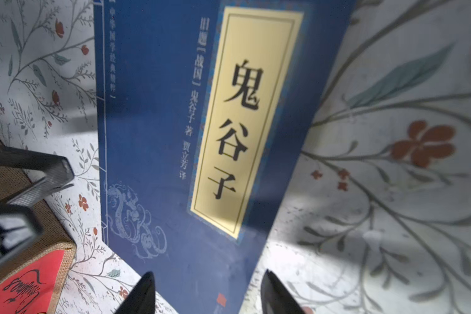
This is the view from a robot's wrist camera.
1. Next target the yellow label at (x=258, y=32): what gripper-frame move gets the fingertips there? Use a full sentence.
I'd say 1.8 cm to the right, 9.5 cm up and 3.6 cm forward.
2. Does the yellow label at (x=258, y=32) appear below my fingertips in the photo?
No.
